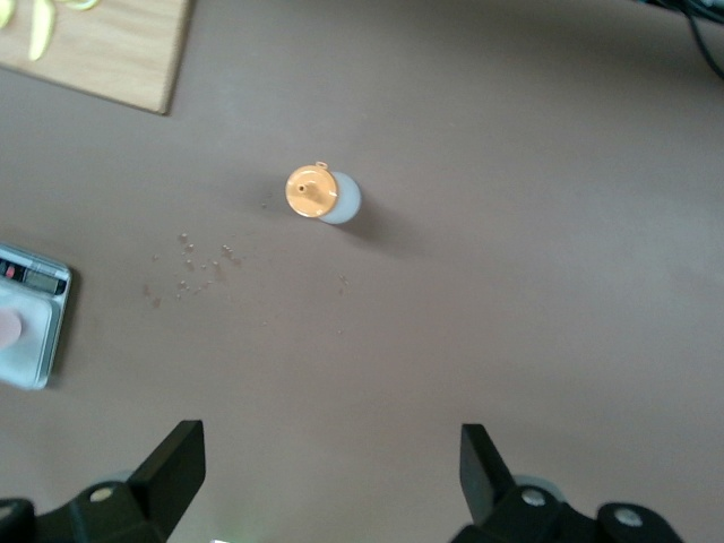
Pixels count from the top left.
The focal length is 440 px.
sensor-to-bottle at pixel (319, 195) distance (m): 0.453
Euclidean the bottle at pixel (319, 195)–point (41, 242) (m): 0.506
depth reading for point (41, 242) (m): 0.672
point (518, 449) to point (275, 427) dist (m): 0.359
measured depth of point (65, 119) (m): 0.644
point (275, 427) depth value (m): 0.663
